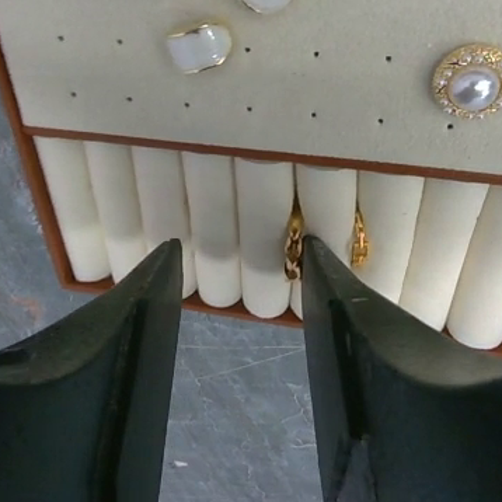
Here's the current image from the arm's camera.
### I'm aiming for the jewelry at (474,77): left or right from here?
I'm going with right.

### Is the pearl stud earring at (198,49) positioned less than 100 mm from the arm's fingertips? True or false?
true

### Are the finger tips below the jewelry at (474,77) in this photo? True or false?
True.

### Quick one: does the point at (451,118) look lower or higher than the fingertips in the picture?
In the picture, the point at (451,118) appears higher than the fingertips.

